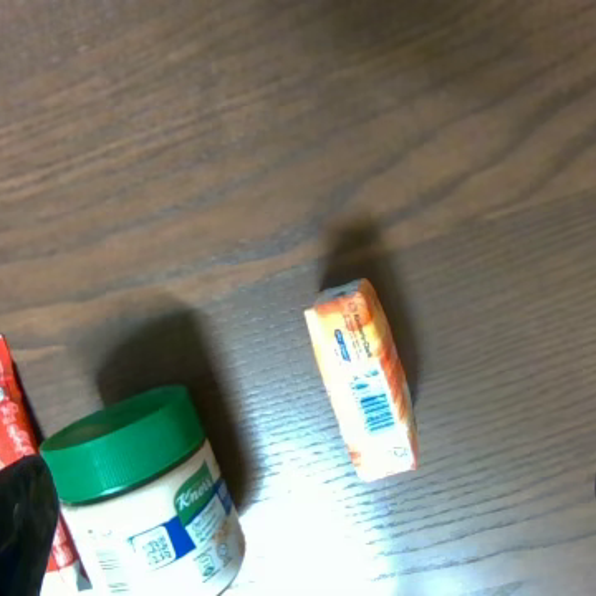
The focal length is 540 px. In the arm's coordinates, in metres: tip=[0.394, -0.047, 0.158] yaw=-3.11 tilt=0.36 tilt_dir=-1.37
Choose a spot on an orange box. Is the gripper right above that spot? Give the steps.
Orange box: at (356, 355)
Spot straight below the gripper: (332, 364)
Offset right in the picture ≈ 0.009 m
Offset up in the picture ≈ 0.004 m
Picture right, in the arm's axes = (cos(yaw), sin(yaw)) = (cos(-3.11), sin(-3.11)) = (-1.000, -0.032)
Picture up, in the arm's axes = (-sin(yaw), cos(yaw)) = (0.032, -1.000)
Move = offset right × picture right + offset up × picture up = 0.009 × (-1.000, -0.032) + 0.004 × (0.032, -1.000) = (-0.009, -0.004) m
Goal = tip + move = (0.394, -0.047) + (-0.009, -0.004) = (0.385, -0.051) m
Distance to move = √((-0.009)² + (-0.004)²) = 0.010 m
Lined up (within 0.02 m)? 0.010 < 0.02, so yes
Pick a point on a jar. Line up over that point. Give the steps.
Jar: at (146, 504)
Spot straight below the gripper: (332, 364)
Offset right in the picture ≈ -0.072 m
Offset up in the picture ≈ -0.056 m
Picture right, in the arm's axes = (cos(yaw), sin(yaw)) = (cos(-3.11), sin(-3.11)) = (-1.000, -0.032)
Picture up, in the arm's axes = (-sin(yaw), cos(yaw)) = (0.032, -1.000)
Move = offset right × picture right + offset up × picture up = -0.072 × (-1.000, -0.032) + (-0.056) × (0.032, -1.000) = (0.070, 0.058) m
Goal = tip + move = (0.394, -0.047) + (0.070, 0.058) = (0.464, 0.011) m
Distance to move = √(0.070² + 0.058²) = 0.091 m
Lined up before moving (within 0.02 m)? 0.091 ≥ 0.02, so no
